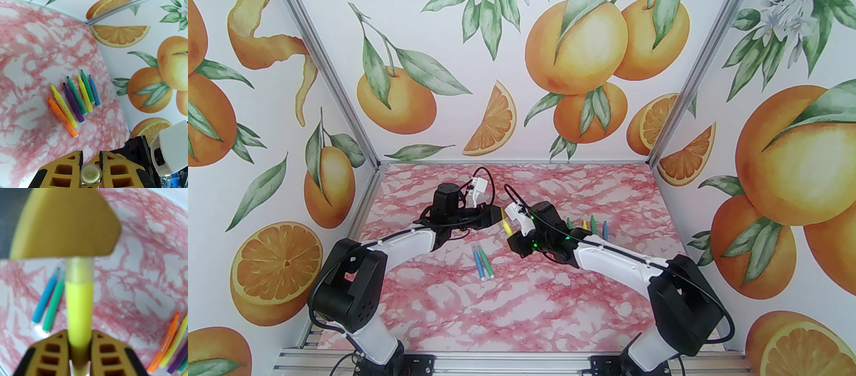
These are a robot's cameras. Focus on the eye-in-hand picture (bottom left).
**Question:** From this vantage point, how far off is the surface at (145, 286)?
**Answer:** approximately 20.6 cm

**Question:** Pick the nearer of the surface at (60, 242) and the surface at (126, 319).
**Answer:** the surface at (60, 242)

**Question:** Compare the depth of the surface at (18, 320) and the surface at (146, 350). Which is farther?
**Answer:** the surface at (18, 320)

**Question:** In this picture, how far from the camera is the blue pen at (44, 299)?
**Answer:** approximately 21.2 cm

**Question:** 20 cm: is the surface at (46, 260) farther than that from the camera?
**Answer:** yes

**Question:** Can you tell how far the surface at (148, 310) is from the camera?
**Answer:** approximately 19.3 cm

